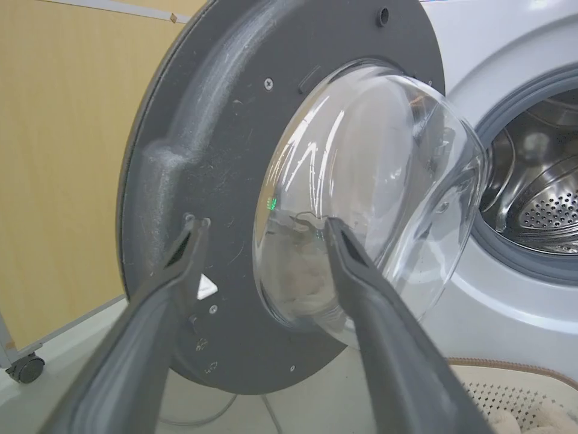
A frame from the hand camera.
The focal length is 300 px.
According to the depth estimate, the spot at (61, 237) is 634 mm from the camera.
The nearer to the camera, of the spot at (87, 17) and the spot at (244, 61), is the spot at (244, 61).
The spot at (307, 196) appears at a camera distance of 237 mm.
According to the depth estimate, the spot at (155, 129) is 181 mm from the camera.
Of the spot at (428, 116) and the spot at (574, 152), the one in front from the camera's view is the spot at (428, 116).
